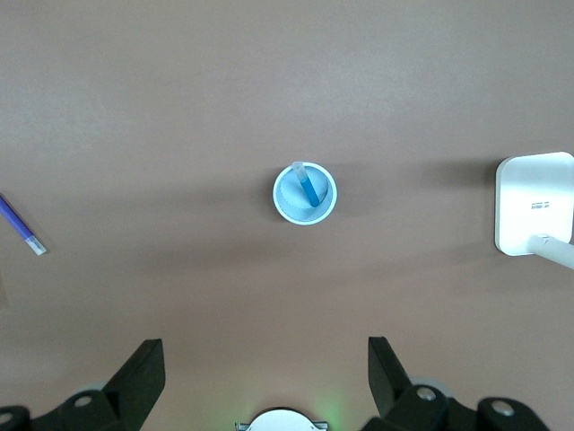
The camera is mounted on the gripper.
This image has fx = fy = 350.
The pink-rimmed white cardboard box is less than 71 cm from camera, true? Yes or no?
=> This photo doesn't show any pink-rimmed white cardboard box.
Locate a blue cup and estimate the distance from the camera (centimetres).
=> (x=281, y=206), 52 cm
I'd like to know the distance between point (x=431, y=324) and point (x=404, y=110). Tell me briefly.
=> Going straight from point (x=431, y=324) to point (x=404, y=110) covers 39 cm.
